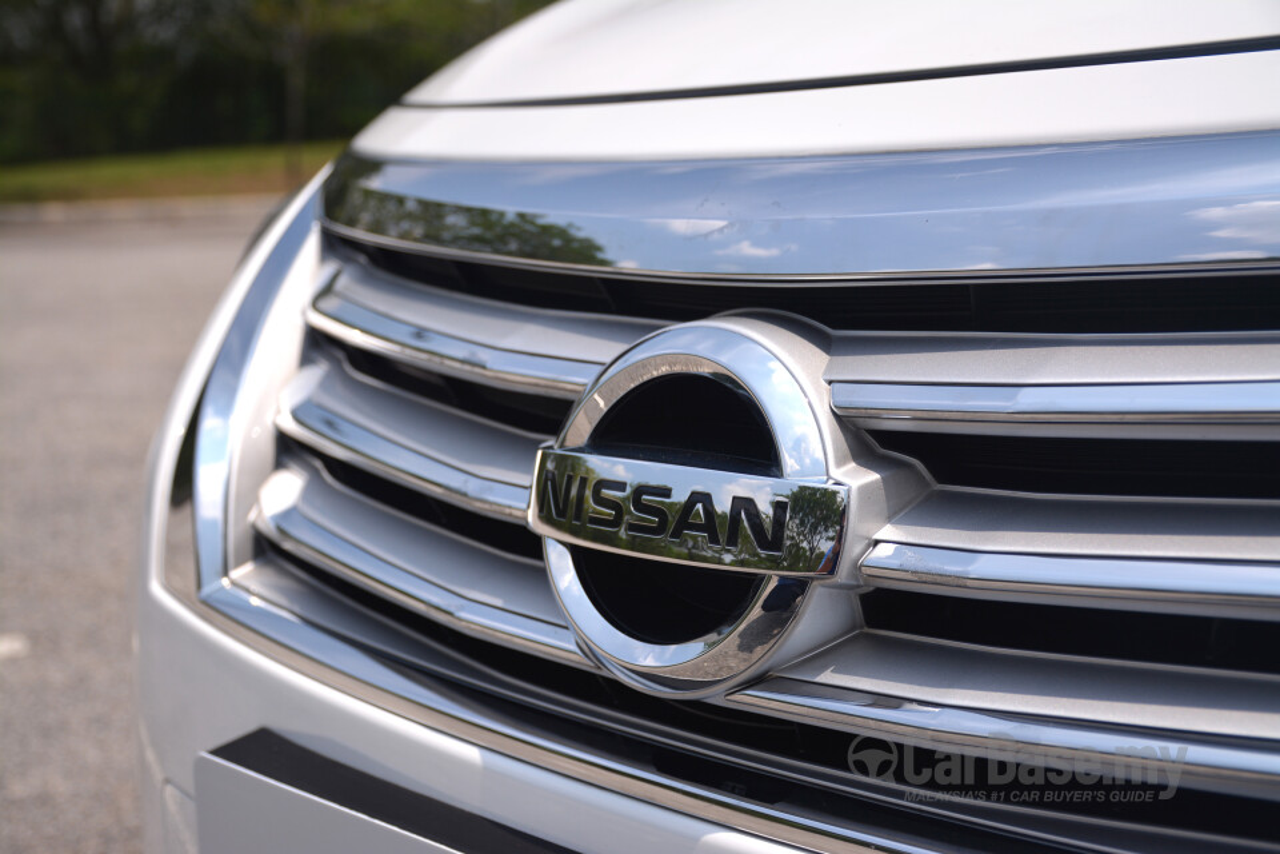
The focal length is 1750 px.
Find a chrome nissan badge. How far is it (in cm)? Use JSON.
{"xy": [688, 509], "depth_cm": 55.9}
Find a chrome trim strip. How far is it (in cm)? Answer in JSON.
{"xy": [415, 589], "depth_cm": 66.7}
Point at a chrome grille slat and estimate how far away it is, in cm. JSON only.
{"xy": [467, 332], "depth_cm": 67.9}
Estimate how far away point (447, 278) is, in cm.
72.1
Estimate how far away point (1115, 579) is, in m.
0.523
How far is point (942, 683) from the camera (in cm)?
55.1
